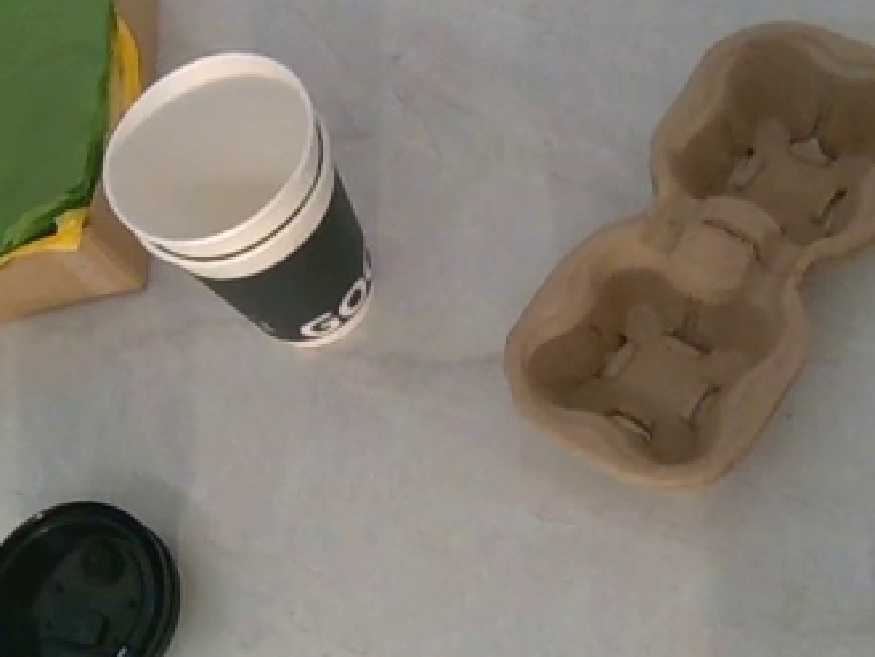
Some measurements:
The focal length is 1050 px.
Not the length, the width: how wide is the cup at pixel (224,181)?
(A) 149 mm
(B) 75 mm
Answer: (B) 75 mm
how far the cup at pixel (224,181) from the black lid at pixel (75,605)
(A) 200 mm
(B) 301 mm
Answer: (A) 200 mm
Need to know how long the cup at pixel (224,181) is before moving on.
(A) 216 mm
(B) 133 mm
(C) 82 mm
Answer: (B) 133 mm
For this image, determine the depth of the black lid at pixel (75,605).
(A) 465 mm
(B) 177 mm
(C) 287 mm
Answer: (A) 465 mm
